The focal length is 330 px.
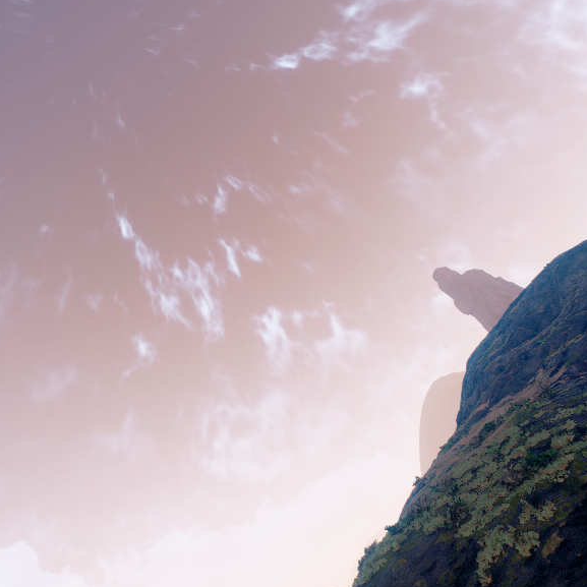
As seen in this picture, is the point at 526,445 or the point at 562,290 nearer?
the point at 526,445

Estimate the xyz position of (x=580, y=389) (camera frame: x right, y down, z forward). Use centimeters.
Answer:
(1712, 577, 1947)

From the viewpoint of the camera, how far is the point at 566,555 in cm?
824

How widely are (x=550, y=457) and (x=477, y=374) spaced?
33.0 m

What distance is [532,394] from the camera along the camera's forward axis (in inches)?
968

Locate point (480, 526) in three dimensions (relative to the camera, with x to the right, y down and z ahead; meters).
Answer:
(6.91, 8.64, 11.90)

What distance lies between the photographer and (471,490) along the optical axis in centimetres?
1522

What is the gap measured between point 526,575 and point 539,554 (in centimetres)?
66

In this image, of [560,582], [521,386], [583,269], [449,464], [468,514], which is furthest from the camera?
[583,269]

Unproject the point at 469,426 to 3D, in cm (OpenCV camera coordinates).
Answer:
(1709, 1305, 3149)

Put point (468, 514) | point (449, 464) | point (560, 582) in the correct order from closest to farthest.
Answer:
point (560, 582), point (468, 514), point (449, 464)

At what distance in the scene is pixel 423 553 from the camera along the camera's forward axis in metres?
13.0

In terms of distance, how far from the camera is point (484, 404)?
109 ft

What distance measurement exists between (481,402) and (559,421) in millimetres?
20286

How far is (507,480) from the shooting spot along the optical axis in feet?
42.2

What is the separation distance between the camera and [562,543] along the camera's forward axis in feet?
28.2

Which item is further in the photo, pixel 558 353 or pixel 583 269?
pixel 583 269

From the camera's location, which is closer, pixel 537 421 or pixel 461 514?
pixel 461 514

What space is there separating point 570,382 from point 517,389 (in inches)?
353

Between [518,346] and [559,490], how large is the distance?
31388mm

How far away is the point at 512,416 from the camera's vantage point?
21466 millimetres

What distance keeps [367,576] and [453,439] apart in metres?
20.9

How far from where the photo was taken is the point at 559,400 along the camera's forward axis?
61.2ft
